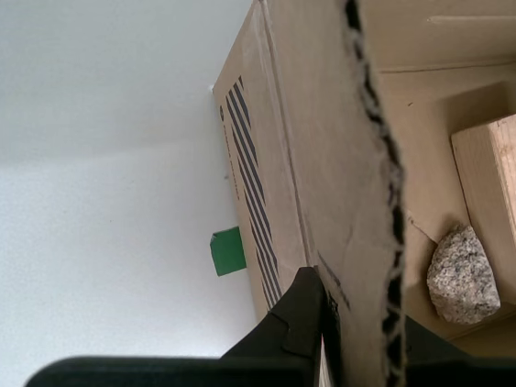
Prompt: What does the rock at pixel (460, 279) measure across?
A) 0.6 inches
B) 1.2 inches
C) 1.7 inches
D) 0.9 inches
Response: C

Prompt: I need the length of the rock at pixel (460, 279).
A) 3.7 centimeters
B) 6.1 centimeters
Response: B

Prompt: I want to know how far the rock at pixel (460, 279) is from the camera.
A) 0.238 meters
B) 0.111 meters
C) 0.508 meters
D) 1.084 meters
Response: A

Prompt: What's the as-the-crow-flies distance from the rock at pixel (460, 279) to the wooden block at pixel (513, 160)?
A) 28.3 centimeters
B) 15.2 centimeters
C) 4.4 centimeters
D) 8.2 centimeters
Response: D

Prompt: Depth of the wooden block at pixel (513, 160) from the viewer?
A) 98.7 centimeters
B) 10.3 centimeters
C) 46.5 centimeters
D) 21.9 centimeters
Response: D

